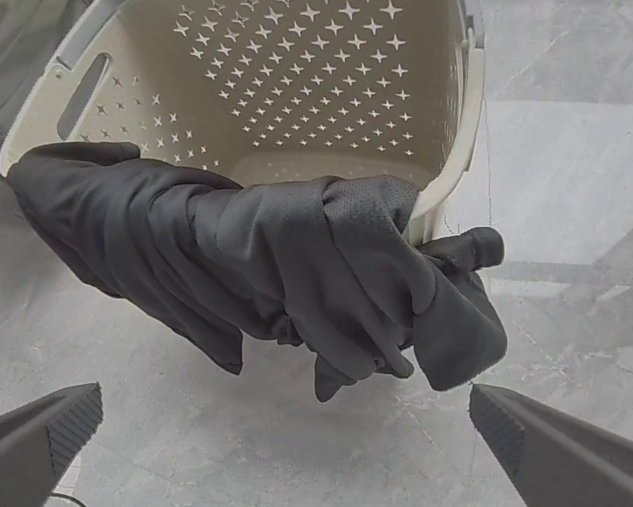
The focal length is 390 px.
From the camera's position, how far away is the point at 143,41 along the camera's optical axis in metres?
0.383

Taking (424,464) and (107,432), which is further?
(107,432)

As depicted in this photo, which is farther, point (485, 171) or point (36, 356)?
point (36, 356)

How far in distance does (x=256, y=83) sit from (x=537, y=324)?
45.5 centimetres

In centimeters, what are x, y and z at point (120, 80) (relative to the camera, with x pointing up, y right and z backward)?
(19.3, -22.2, -38.5)

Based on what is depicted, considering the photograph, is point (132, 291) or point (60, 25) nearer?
point (132, 291)

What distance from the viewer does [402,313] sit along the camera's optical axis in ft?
0.720

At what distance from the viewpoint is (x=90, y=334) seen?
1.996ft

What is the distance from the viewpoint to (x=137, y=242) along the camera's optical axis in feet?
0.789

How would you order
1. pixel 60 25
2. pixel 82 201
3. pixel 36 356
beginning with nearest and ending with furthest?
pixel 82 201 → pixel 60 25 → pixel 36 356

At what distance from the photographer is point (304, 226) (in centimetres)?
17.8

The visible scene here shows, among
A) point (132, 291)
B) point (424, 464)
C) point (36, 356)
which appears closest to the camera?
point (132, 291)

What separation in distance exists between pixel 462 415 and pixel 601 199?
0.334 m

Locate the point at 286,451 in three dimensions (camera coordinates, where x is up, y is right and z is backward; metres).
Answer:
(-0.251, -0.034, -0.478)

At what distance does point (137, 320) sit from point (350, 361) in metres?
0.435

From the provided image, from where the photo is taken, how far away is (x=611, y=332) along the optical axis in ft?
1.383

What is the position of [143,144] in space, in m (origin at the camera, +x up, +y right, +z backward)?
(0.129, -0.211, -0.438)

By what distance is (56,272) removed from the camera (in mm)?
672

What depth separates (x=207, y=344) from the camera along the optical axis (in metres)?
0.362

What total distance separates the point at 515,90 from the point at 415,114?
26.1 cm

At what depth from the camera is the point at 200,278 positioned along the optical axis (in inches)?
9.98

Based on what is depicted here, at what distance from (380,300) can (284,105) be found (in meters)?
0.360

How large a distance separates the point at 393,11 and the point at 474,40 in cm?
15.1
